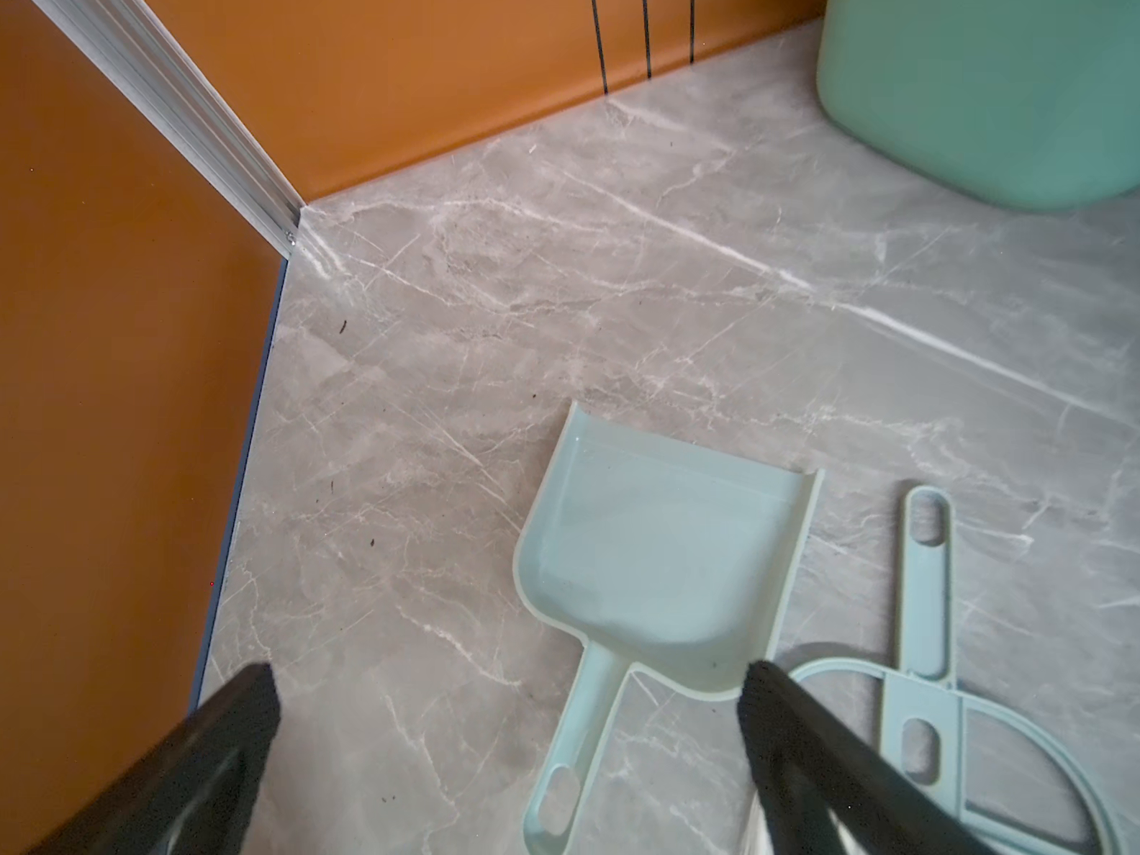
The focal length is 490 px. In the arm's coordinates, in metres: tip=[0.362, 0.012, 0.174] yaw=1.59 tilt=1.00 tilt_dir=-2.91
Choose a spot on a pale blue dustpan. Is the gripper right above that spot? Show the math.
Pale blue dustpan: at (658, 544)
Spot straight below the gripper: (612, 696)
Offset right in the image ≈ 0.031 m
Offset up in the image ≈ 0.064 m
Image right, in the arm's axes = (cos(yaw), sin(yaw)) = (cos(1.59), sin(1.59)) = (-0.019, 1.000)
Image up, in the arm's axes = (-sin(yaw), cos(yaw)) = (-1.000, -0.019)
Move = offset right × image right + offset up × image up = 0.031 × (-0.019, 1.000) + 0.064 × (-1.000, -0.019) = (-0.065, 0.030) m
Goal = tip + move = (0.362, 0.012) + (-0.065, 0.030) = (0.297, 0.042) m
Distance to move = √((-0.065)² + 0.030²) = 0.072 m
Lined up (within 0.02 m)? 0.072 ≥ 0.02, so no
